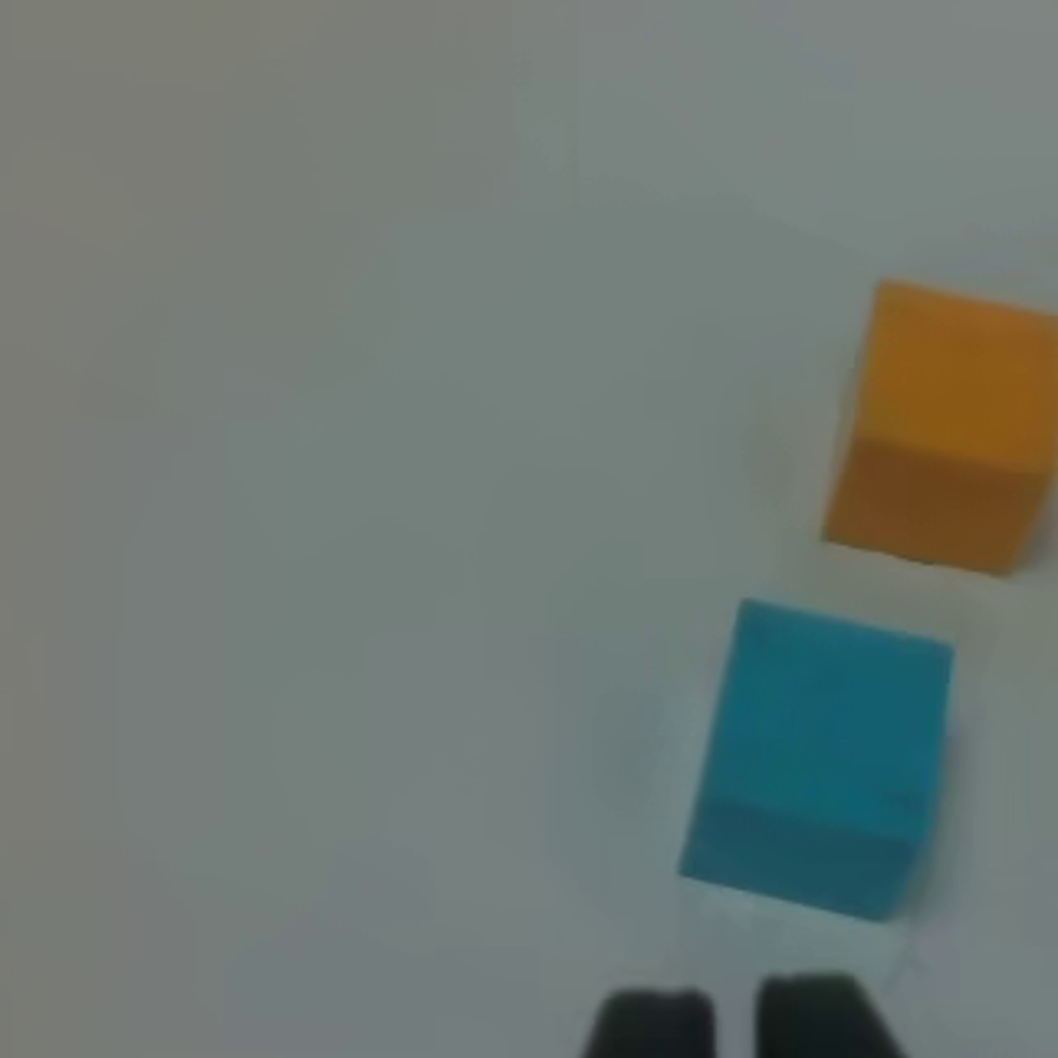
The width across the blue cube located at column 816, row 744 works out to 4.0 centimetres.
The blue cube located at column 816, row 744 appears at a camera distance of 34.8 centimetres.
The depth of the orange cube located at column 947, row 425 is 38.5 centimetres.
